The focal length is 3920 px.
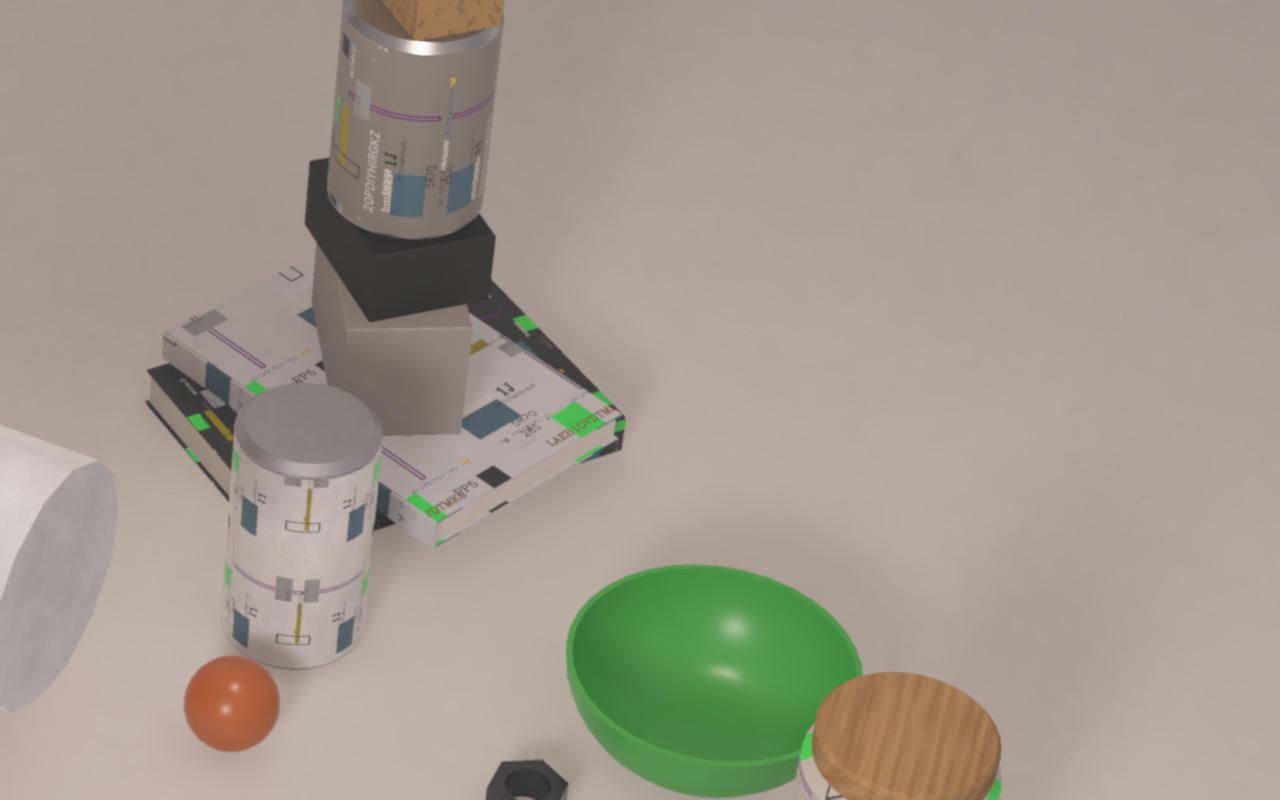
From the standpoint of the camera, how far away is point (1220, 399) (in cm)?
204.5

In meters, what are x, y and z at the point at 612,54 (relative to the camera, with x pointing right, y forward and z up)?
(-0.016, 2.236, 0.197)

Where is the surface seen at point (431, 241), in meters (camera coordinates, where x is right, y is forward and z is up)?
(-0.097, 1.831, 0.074)

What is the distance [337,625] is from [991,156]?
1.919 ft

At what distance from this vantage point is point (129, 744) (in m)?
1.745

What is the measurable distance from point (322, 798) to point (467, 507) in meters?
0.183

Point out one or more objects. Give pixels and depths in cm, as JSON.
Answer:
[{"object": "can", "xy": [410, 124], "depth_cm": 178.4}, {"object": "bowl", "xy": [705, 676], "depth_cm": 181.7}]

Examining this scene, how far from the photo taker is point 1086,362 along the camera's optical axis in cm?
205.6

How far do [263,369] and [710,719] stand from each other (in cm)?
29.2

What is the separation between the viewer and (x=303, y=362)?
6.289ft

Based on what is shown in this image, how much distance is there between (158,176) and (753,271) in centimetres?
32.1

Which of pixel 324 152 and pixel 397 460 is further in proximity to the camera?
pixel 324 152

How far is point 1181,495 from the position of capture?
6.485 ft

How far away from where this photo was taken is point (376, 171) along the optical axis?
180.4cm

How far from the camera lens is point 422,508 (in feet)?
6.037

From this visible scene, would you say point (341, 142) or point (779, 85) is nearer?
point (341, 142)

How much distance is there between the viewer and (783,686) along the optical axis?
5.930ft

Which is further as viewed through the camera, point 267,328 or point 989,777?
point 267,328
